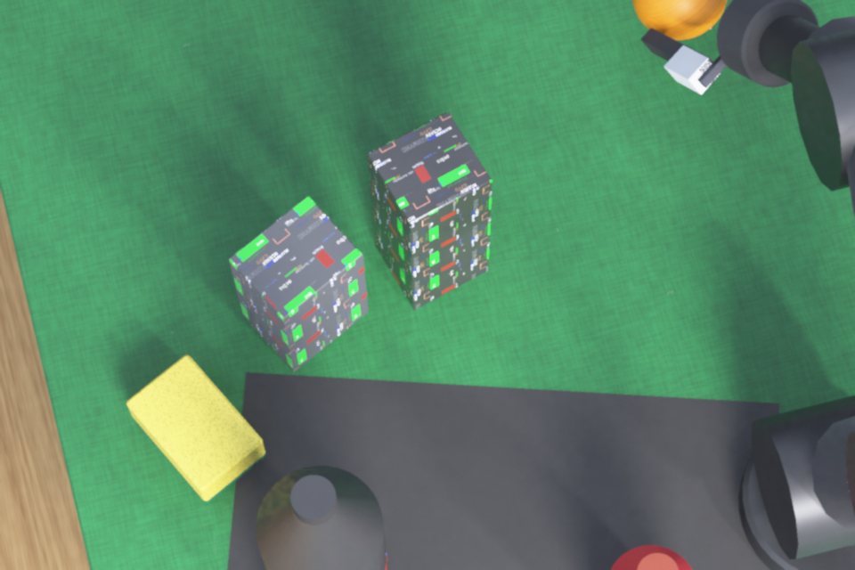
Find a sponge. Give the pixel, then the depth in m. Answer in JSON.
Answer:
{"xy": [197, 428], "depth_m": 1.812}

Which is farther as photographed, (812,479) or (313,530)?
(812,479)

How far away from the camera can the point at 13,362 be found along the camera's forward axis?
2.635m

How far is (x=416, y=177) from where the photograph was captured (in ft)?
5.651

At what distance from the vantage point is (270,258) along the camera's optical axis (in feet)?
5.796

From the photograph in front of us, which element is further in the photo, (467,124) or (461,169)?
(467,124)

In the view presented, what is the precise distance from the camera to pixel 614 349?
1.875 metres

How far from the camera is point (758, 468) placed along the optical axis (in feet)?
5.793

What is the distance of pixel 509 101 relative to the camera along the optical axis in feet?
6.408

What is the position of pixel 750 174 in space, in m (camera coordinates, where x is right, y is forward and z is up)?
(0.270, 1.928, 0.093)

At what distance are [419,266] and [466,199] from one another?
96 mm

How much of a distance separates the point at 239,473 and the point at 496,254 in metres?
0.281

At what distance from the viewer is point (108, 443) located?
1.850 m

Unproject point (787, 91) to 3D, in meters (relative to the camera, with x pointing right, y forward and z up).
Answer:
(0.305, 1.954, 0.164)

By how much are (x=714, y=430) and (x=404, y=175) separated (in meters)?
0.342

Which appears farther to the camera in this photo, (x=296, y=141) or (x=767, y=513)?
(x=296, y=141)

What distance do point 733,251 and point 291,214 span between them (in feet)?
1.245

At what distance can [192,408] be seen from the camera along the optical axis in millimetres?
1818
